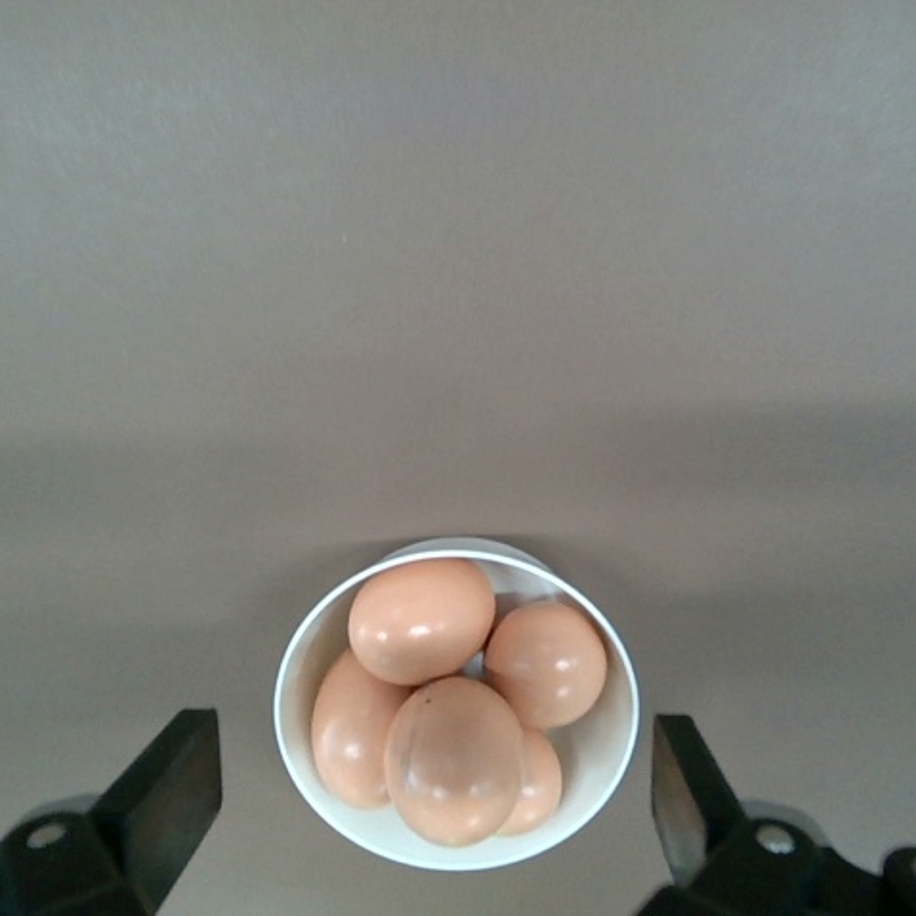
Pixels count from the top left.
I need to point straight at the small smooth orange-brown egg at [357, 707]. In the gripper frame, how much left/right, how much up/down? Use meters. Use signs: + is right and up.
[-0.031, -0.027]
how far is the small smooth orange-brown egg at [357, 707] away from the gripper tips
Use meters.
0.082
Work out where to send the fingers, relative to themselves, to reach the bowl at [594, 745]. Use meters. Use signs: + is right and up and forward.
[+0.046, -0.046, +0.079]
